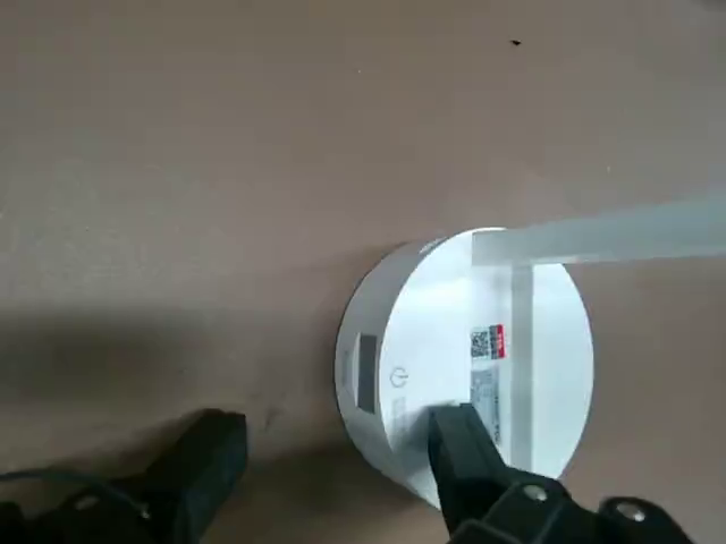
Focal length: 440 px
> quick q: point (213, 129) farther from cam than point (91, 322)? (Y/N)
Y
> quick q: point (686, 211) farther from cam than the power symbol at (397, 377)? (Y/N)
N
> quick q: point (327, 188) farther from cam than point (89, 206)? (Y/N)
Y
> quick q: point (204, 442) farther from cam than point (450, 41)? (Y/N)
N
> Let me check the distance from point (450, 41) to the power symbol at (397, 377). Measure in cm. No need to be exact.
about 17cm
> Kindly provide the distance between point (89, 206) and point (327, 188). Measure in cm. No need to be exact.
about 9cm
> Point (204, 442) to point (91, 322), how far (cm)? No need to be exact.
about 6cm
